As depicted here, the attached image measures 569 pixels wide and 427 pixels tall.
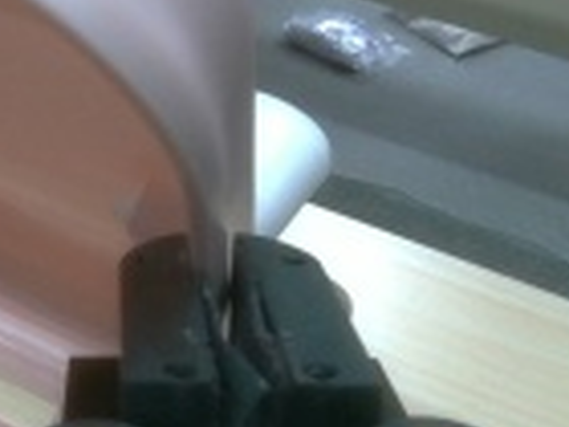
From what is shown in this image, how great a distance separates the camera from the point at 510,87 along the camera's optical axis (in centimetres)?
217.5

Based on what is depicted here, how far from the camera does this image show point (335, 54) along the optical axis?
213.4cm

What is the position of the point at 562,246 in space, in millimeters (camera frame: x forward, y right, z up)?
(1682, 485, -60)

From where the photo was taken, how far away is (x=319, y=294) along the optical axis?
9.3 centimetres

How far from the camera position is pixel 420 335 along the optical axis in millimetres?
458

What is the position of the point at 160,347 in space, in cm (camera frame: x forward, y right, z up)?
(8.1, -1.2, -1.2)

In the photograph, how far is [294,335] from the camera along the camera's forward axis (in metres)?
0.084

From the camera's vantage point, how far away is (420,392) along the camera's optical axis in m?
0.424

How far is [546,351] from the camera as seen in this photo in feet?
1.542

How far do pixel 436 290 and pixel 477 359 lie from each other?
49 mm

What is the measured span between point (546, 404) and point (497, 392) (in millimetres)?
23

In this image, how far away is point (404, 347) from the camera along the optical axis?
448 mm

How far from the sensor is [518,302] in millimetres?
495

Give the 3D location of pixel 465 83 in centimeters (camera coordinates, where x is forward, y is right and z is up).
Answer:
(216.1, 40.5, 29.9)
